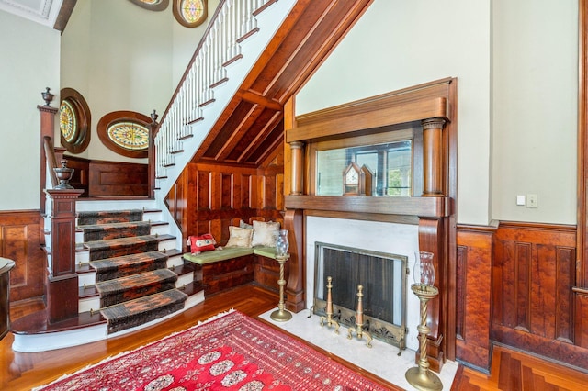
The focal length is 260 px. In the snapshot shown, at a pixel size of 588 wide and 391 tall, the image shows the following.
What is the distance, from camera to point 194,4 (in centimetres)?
605

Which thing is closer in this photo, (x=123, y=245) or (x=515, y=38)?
(x=515, y=38)

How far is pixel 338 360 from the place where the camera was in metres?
1.99

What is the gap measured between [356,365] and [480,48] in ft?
8.21

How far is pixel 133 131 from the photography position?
5371 mm

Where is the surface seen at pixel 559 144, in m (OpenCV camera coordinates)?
(2.03, -0.39, 1.96)

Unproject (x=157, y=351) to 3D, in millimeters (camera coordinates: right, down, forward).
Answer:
(-1107, 1271, 2076)

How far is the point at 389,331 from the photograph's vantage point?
221 cm

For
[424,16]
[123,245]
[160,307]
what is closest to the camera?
[424,16]

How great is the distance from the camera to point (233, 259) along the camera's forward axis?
11.5 ft

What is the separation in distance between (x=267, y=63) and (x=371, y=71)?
100cm

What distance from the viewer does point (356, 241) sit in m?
2.47

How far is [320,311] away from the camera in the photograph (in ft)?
8.87

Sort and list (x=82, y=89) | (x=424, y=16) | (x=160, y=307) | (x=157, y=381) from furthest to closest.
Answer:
1. (x=82, y=89)
2. (x=160, y=307)
3. (x=424, y=16)
4. (x=157, y=381)

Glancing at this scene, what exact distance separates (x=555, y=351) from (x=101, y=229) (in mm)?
4619

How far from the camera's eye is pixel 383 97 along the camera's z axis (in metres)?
2.25

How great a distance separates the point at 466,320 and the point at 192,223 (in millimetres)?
3101

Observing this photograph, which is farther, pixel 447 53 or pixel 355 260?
pixel 355 260

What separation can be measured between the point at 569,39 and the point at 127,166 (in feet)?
20.9

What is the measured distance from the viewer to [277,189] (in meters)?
3.90

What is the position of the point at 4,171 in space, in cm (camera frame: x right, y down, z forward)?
(-329, -28, 291)

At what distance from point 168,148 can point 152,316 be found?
231 centimetres

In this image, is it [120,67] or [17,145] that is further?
[120,67]
